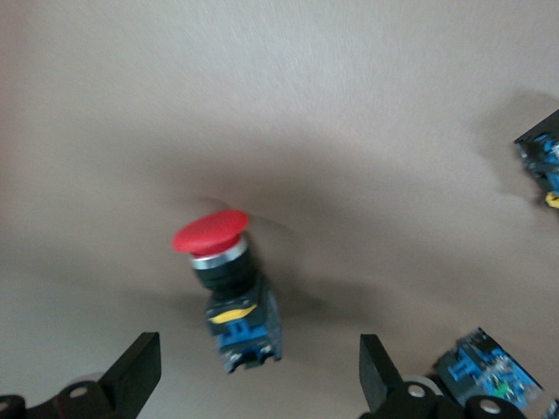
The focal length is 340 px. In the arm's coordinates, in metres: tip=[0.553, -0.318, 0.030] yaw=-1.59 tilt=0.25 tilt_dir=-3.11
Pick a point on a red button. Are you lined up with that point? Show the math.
Red button: pixel (228, 288)
Going straight down, the gripper lands at: (261, 330)
Error right in the picture ≈ -0.015 m
Error up in the picture ≈ 0.022 m
Picture right, in the arm's axes = (cos(yaw), sin(yaw)) = (cos(-1.59), sin(-1.59)) = (-0.019, -1.000)
Picture up, in the arm's axes = (-sin(yaw), cos(yaw)) = (1.000, -0.019)
Move = error right × picture right + error up × picture up = -0.015 × (-0.019, -1.000) + 0.022 × (1.000, -0.019) = (0.022, 0.015) m
Target = tip + move = (0.553, -0.318) + (0.022, 0.015) = (0.575, -0.303) m
Length of the move = √(0.022² + 0.015²) = 0.027 m
Lined up (within 0.02 m)? 0.027 ≥ 0.02, so no
